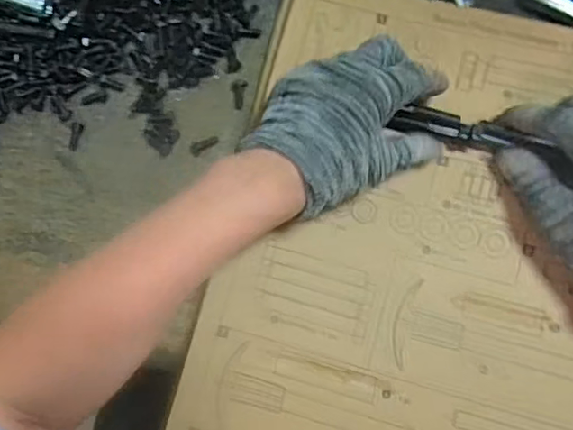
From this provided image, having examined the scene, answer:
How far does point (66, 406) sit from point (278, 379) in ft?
0.45

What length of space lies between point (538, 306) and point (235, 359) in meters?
0.19

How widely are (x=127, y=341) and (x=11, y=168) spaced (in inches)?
7.39

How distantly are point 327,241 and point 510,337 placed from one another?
0.416ft

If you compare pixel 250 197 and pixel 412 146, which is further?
pixel 412 146

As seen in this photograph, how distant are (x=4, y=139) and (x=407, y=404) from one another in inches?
13.33

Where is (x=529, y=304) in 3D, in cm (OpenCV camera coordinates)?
(14.9, 5.8, 37.0)

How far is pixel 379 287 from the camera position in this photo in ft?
1.20

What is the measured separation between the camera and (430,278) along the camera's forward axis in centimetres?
37.0

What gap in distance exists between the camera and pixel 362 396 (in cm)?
35.2

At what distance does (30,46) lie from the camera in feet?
1.22

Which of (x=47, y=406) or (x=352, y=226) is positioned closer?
(x=47, y=406)

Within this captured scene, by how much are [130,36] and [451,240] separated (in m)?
0.27

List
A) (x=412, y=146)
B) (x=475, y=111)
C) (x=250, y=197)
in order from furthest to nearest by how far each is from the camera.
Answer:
(x=475, y=111) → (x=412, y=146) → (x=250, y=197)

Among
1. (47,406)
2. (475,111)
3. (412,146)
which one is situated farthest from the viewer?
(475,111)

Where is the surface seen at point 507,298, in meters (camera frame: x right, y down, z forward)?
(0.137, 0.055, 0.370)

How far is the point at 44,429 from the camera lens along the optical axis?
10.59 inches

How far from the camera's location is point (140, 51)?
39.7 centimetres

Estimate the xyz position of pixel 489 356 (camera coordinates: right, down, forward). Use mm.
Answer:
(124, 90, 361)

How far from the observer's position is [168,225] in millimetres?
291

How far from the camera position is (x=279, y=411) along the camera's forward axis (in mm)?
345

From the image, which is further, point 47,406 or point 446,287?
point 446,287

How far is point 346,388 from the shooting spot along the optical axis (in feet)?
1.16
